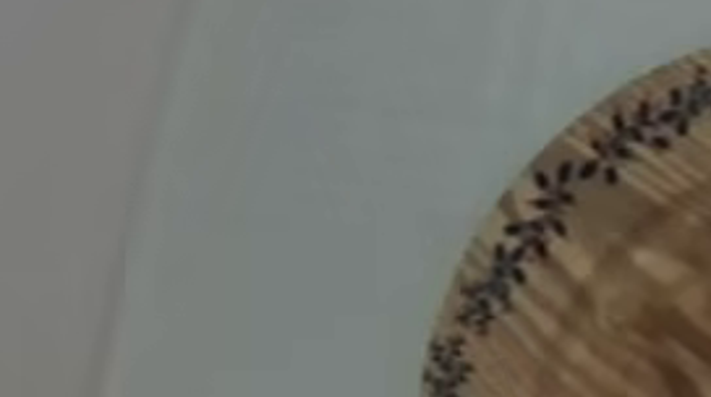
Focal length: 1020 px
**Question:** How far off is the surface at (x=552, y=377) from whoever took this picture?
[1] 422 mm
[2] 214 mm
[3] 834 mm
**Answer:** 1

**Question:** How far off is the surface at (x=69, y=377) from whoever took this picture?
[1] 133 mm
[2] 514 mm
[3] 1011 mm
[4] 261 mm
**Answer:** 2

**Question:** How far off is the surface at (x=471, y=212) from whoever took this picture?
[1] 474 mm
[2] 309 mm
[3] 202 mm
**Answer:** 1

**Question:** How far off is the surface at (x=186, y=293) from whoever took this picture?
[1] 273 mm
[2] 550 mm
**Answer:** 2

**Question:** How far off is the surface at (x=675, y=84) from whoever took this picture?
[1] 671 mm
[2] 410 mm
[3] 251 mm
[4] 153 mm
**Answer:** 2

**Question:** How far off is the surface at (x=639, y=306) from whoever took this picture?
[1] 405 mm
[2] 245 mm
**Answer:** 1

